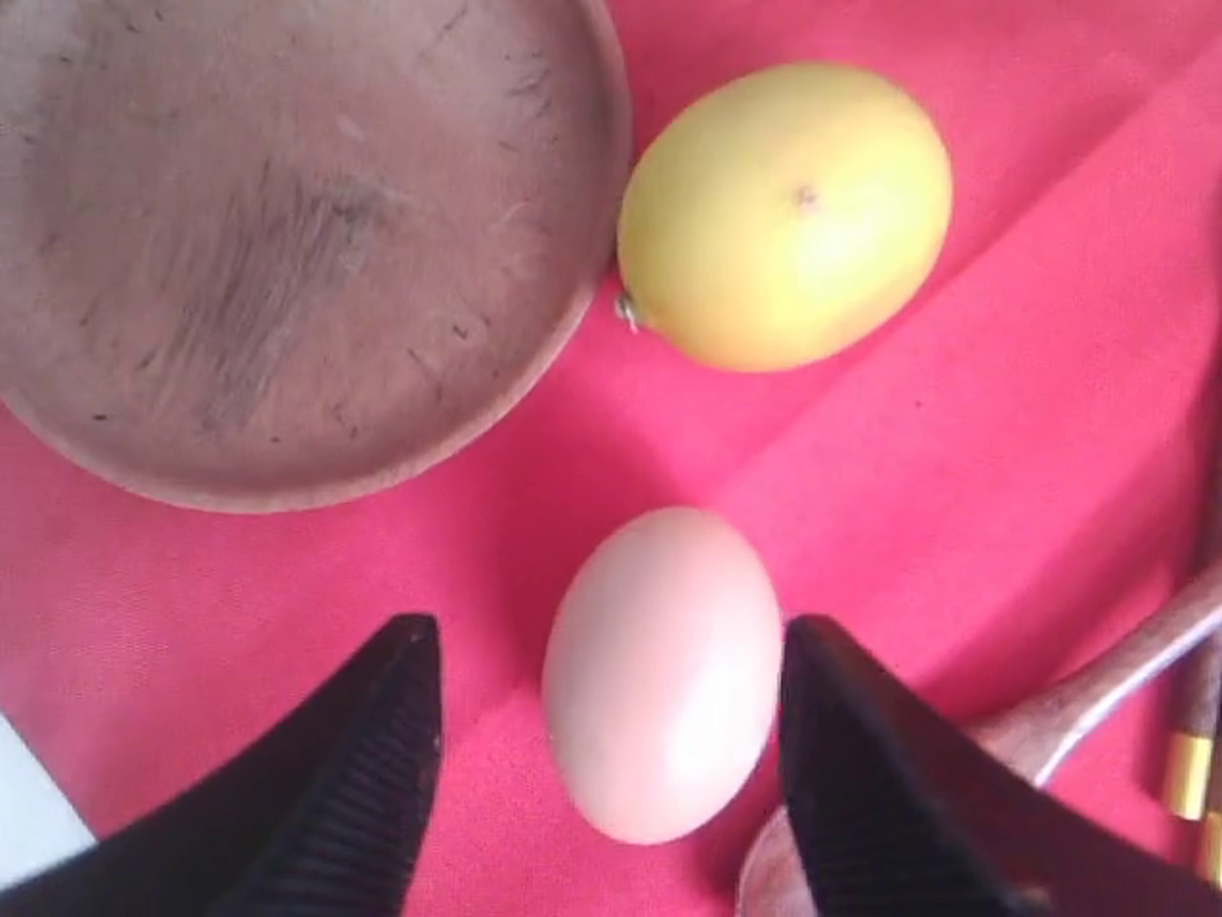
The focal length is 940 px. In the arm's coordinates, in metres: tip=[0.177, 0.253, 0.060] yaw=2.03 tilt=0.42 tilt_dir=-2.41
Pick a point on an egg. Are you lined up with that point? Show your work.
Egg: at (661, 669)
Going straight down, the gripper lands at: (637, 636)
Error right in the image ≈ 0.004 m
Error up in the image ≈ -0.005 m
Image right, in the arm's axes = (cos(yaw), sin(yaw)) = (cos(2.03), sin(2.03)) = (-0.443, 0.896)
Image up, in the arm's axes = (-sin(yaw), cos(yaw)) = (-0.896, -0.443)
Move = error right * image right + error up * image up = 0.004 * (-0.443, 0.896) + (-0.005) * (-0.896, -0.443) = (0.003, 0.006) m
Target = tip + move = (0.177, 0.253) + (0.003, 0.006) = (0.180, 0.259) m
Distance to move = sqrt(0.003^2 + 0.006^2) = 0.007 m
Lined up (within 0.02 m)? 0.007 < 0.02, so yes
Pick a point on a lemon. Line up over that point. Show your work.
Lemon: at (783, 209)
Going straight down, the gripper lands at: (637, 636)
Error right in the image ≈ 0.023 m
Error up in the image ≈ 0.070 m
Image right, in the arm's axes = (cos(yaw), sin(yaw)) = (cos(2.03), sin(2.03)) = (-0.443, 0.896)
Image up, in the arm's axes = (-sin(yaw), cos(yaw)) = (-0.896, -0.443)
Move = error right * image right + error up * image up = 0.023 * (-0.443, 0.896) + 0.070 * (-0.896, -0.443) = (-0.073, -0.010) m
Target = tip + move = (0.177, 0.253) + (-0.073, -0.010) = (0.104, 0.243) m
Distance to move = sqrt((-0.073)^2 + (-0.010)^2) = 0.074 m
Already lined up (within 0.02 m)? 0.074 >= 0.02, so no
